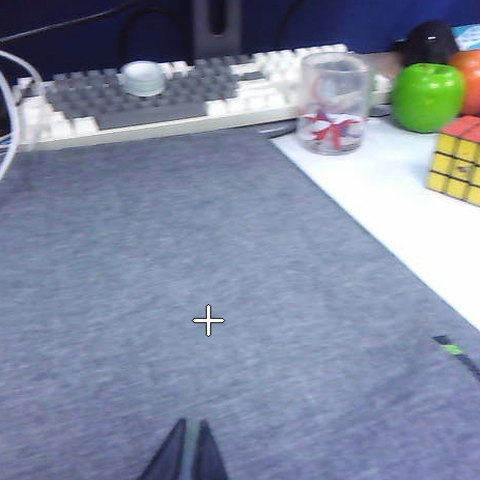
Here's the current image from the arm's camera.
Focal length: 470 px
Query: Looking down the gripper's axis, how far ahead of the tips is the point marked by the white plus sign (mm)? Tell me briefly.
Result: Estimated 151 mm.
